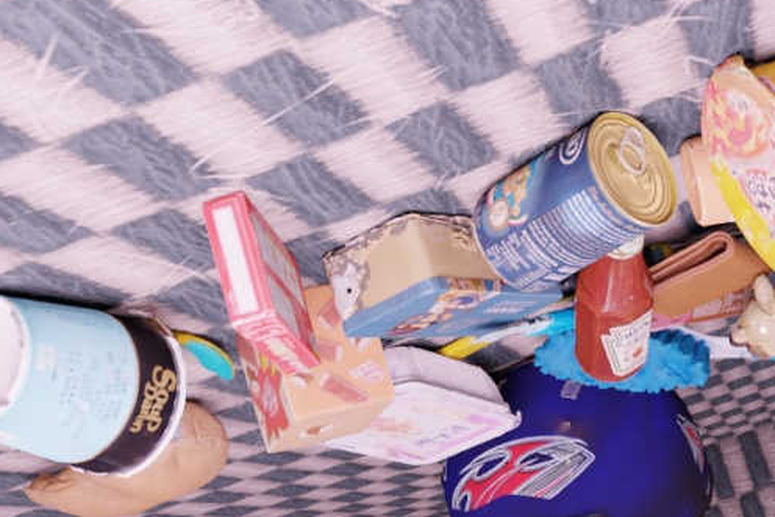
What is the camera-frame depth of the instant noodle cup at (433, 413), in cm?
131.4
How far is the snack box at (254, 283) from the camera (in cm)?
85.5
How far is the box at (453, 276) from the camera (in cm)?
99.7
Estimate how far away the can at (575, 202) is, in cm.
89.1
